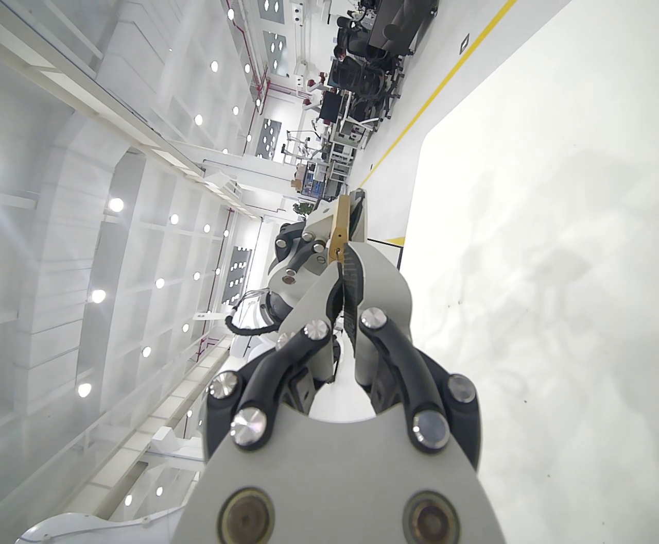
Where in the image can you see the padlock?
(341,226)

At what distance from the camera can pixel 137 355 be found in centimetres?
395.4

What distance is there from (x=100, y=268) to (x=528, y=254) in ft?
13.961

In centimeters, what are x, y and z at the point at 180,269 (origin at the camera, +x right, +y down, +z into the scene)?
(-306.7, 21.5, 485.9)

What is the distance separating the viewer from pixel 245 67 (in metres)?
5.360

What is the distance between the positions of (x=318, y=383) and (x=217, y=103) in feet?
19.816

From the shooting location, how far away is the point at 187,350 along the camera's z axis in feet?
17.938

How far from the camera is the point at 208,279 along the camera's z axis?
19.694 feet

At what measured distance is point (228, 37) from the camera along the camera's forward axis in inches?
172.30

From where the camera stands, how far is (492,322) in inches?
10.62

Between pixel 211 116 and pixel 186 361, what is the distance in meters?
5.215

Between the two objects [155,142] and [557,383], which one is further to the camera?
[155,142]

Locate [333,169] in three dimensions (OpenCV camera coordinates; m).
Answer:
(0.020, -2.043, 5.656)

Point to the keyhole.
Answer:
[336,251]

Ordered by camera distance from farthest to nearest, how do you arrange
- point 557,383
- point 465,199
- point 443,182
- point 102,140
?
point 102,140 → point 443,182 → point 465,199 → point 557,383

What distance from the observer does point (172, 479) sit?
13.584 ft

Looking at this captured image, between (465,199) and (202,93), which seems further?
(202,93)

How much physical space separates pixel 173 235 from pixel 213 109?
254.1 cm

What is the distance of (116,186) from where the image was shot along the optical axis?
300.1 centimetres
